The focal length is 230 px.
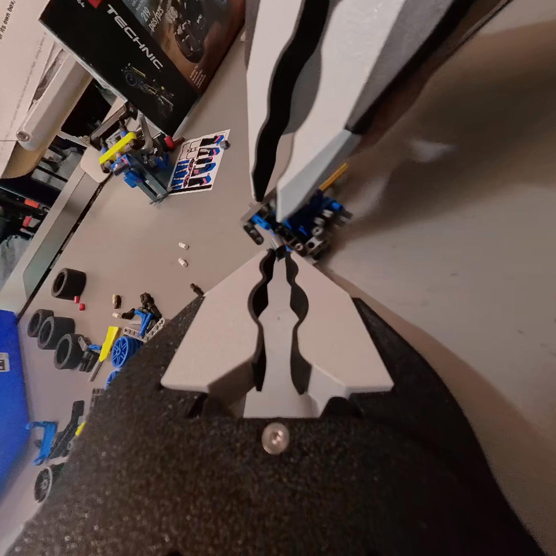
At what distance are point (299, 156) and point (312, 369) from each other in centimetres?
9.4

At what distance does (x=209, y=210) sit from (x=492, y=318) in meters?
0.24

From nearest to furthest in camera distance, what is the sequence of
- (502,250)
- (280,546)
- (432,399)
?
(280,546) < (432,399) < (502,250)

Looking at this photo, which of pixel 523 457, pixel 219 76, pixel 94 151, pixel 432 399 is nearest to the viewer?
pixel 432 399

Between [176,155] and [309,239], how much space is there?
257mm

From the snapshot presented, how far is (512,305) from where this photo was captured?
0.383 ft

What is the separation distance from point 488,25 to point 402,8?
164mm

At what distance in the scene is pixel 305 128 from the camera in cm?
10.5

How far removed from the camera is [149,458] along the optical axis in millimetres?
47

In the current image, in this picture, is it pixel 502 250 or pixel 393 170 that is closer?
pixel 502 250

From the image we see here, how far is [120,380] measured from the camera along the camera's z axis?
2.56 inches

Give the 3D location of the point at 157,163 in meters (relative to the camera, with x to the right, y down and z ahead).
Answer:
(-0.145, -0.139, 0.282)

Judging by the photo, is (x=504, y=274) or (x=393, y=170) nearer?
(x=504, y=274)

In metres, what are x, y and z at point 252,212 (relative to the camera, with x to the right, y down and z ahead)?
(-0.017, -0.043, 0.154)

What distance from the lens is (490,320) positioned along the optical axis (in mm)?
119

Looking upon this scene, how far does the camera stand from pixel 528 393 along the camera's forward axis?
4.17 inches

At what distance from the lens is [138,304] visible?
10.42 inches

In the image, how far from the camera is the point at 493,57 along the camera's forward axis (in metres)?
0.15

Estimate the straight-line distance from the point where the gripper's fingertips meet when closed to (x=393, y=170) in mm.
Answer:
103

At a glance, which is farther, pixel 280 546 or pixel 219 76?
pixel 219 76

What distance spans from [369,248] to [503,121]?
0.347 ft

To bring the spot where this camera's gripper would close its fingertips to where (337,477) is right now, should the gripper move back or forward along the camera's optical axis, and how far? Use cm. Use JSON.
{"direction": "back", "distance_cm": 10.8}

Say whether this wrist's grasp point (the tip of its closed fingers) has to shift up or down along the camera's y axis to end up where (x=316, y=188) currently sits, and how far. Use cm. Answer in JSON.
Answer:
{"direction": "up", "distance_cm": 3.3}

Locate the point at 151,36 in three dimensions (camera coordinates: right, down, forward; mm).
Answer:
(-139, -267, 258)

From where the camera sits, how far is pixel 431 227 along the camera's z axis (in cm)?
14.4

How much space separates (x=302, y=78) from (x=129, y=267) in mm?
280

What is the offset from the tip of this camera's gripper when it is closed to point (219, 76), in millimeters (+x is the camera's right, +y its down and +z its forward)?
(-79, -257, 161)
